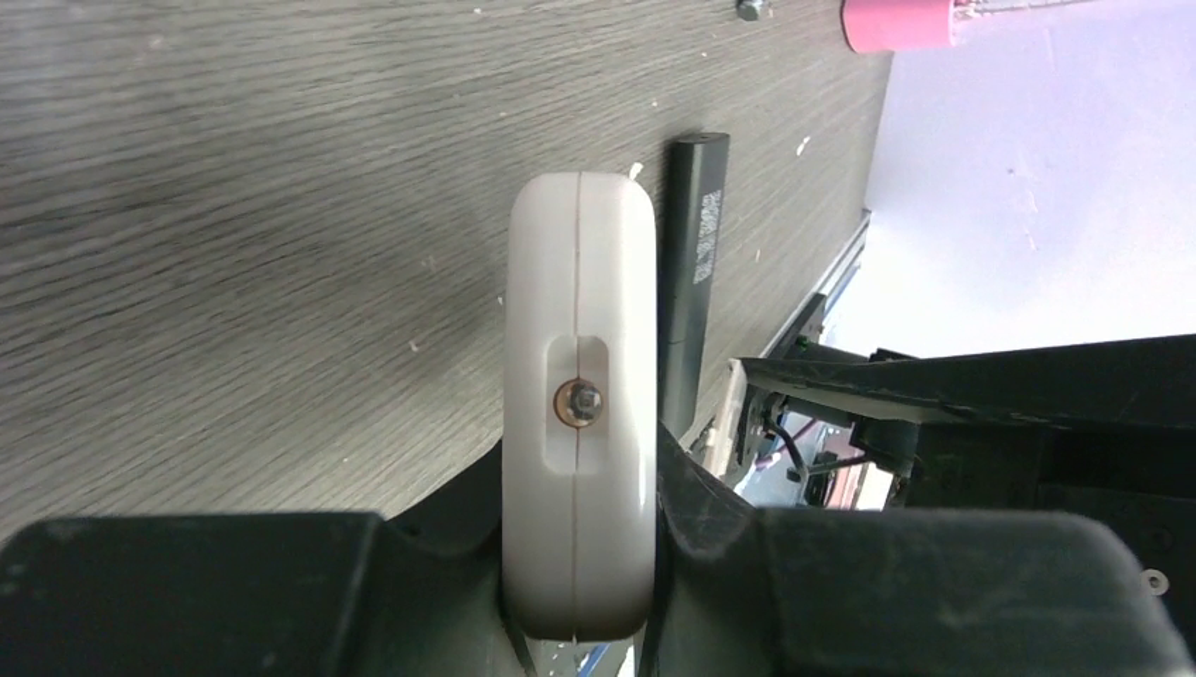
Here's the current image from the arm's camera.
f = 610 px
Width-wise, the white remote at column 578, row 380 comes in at 0.019 meters.
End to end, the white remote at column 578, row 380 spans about 0.058 meters.
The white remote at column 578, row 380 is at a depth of 0.075 meters.
